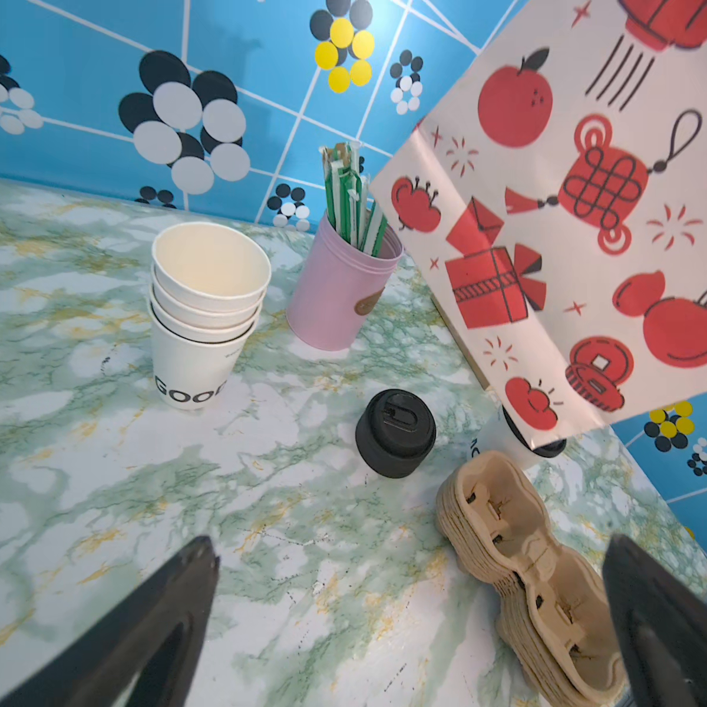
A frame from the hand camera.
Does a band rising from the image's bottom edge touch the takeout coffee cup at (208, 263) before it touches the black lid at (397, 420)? No.
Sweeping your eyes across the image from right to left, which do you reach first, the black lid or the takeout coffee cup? The black lid.
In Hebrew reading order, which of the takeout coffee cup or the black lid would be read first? The black lid.
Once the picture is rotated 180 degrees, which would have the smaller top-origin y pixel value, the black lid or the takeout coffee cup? The black lid.
